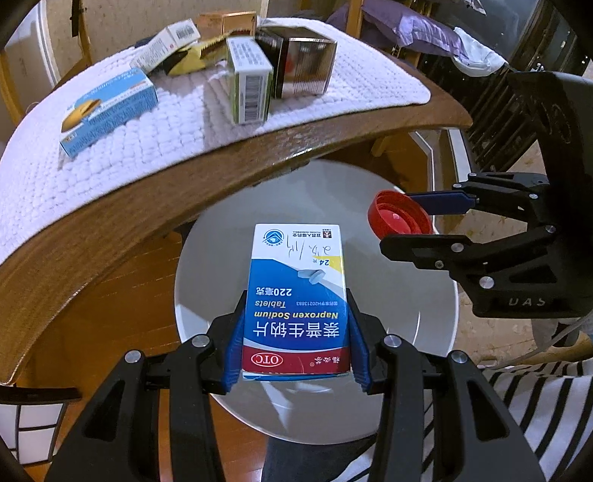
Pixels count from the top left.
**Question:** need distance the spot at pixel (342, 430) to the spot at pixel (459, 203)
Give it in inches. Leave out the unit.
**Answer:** 8.1

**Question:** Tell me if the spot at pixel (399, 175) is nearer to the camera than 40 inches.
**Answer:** no

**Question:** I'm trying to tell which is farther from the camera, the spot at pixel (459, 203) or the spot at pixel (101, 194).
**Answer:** spot at pixel (459, 203)

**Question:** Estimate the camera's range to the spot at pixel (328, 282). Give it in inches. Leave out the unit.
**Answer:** 4.1

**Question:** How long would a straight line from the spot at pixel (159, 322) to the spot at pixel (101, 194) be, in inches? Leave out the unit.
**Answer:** 35.8

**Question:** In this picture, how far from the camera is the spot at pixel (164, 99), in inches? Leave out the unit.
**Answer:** 5.8

